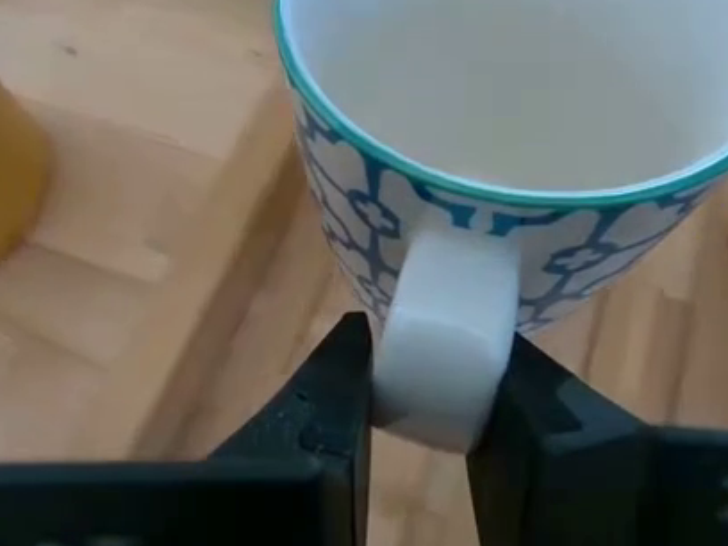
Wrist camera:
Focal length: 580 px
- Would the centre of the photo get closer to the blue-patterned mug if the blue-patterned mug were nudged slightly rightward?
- no
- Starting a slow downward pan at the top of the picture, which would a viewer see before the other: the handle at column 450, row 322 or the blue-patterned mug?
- the blue-patterned mug
